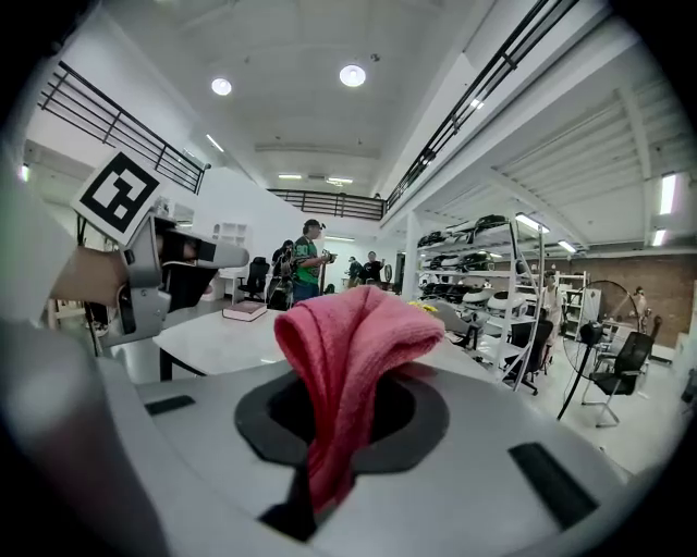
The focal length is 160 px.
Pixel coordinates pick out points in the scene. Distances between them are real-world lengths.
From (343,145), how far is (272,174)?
12.486 ft

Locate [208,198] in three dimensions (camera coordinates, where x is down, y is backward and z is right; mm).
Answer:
(-2064, -3512, -3833)

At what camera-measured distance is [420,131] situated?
10.494 feet

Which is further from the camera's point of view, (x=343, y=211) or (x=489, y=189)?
(x=343, y=211)

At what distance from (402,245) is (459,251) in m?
3.83

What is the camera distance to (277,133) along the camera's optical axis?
4.47 meters

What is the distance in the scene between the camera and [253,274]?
358.2cm

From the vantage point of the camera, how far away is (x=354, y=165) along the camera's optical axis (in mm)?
6116

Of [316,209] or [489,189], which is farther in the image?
[316,209]

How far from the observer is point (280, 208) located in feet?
12.98

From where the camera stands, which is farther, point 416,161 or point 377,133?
point 377,133

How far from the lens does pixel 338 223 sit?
531.9cm

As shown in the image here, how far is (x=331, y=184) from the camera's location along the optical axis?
7.19 m

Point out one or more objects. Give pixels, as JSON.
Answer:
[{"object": "pink cloth", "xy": [346, 343]}]

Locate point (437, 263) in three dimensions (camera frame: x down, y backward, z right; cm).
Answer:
(-13.9, -227.5, 134.1)

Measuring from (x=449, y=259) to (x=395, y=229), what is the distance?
2705 mm

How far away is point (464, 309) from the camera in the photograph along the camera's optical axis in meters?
1.62

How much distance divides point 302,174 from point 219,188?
166.15 inches
